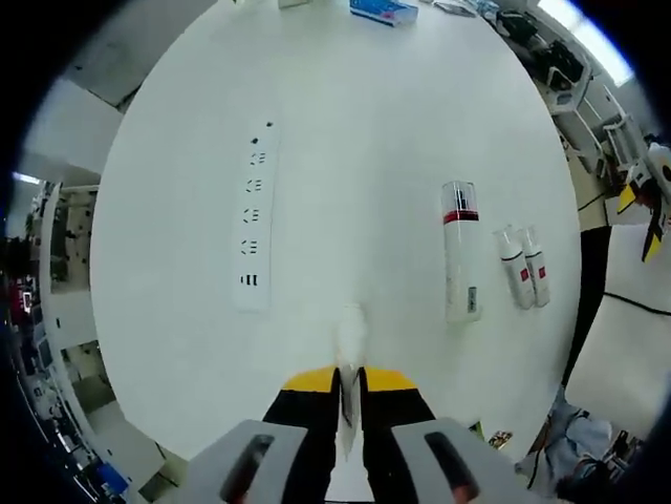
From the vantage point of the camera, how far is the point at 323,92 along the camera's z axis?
26.0cm

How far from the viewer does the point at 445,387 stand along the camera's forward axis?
0.259 meters

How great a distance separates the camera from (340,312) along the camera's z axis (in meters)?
0.262

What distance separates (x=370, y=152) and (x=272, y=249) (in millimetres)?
176

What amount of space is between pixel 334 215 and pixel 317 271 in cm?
7.0

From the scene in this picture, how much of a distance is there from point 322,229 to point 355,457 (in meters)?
0.361

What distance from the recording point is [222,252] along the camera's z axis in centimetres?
26.7

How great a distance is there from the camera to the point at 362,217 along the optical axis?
10.25 inches

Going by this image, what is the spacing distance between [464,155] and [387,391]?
31.2cm

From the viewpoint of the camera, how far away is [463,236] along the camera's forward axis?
0.730 feet

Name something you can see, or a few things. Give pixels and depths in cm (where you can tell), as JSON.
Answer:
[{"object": "tall cylindrical bottle", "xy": [459, 250], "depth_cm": 22.5}, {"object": "slim white tube", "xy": [350, 334]}, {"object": "round white table", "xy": [346, 126], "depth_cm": 25.9}, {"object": "power strip", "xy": [252, 215], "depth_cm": 26.5}]

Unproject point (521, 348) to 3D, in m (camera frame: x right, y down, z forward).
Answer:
(0.282, 0.130, 0.254)

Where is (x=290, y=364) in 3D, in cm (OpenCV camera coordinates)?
(-7.2, 12.9, 26.6)

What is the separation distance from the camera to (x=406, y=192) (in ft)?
0.847

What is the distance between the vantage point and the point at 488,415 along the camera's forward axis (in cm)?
25.6
